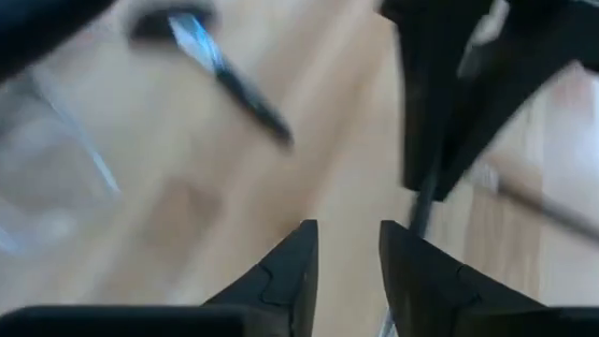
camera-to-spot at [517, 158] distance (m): 0.232
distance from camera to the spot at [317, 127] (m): 0.225
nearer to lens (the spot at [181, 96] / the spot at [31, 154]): spot at [31, 154]
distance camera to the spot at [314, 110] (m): 0.232
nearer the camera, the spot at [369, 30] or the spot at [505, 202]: spot at [505, 202]
